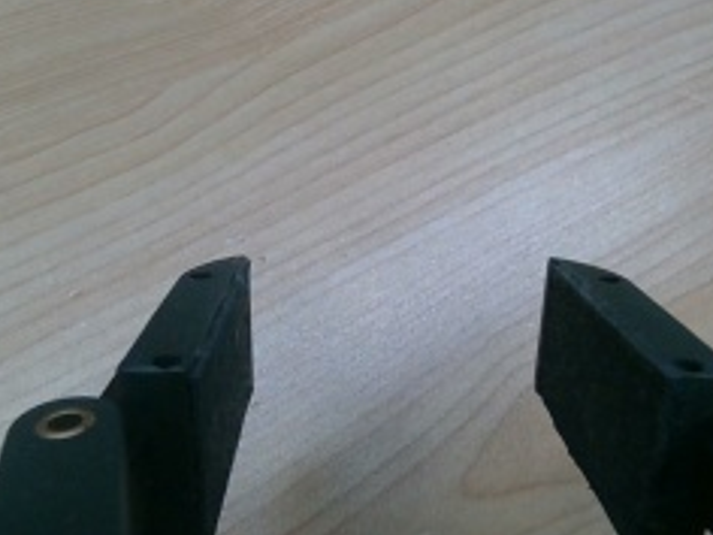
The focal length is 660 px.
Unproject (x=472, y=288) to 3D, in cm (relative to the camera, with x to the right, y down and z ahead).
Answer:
(2.6, 0.5, 15.0)

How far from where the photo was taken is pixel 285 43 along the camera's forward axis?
0.193 meters

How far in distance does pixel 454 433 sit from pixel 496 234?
50 mm

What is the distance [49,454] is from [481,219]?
118mm

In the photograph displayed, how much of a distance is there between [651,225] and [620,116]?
3.5cm

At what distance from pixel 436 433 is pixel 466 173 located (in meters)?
0.068

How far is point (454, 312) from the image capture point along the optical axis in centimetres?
14.6

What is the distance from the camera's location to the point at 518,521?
124 mm

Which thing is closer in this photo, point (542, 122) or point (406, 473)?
point (406, 473)

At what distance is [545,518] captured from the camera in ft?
0.406

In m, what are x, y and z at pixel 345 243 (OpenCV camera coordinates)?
(-0.003, -0.006, 0.156)

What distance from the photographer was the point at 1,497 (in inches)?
2.21

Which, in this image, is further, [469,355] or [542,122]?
[542,122]

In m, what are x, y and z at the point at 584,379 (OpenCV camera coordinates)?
(0.031, 0.015, 0.089)

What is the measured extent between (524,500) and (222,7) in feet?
0.537

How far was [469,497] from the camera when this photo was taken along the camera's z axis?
126mm

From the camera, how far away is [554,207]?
0.528 ft

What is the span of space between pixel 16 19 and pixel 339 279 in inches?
5.46

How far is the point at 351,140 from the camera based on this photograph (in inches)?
6.81

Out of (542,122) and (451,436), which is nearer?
(451,436)

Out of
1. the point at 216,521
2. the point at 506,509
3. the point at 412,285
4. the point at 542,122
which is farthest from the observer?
the point at 542,122

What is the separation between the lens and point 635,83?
0.182 metres

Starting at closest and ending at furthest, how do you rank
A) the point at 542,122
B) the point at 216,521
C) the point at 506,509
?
the point at 216,521 < the point at 506,509 < the point at 542,122
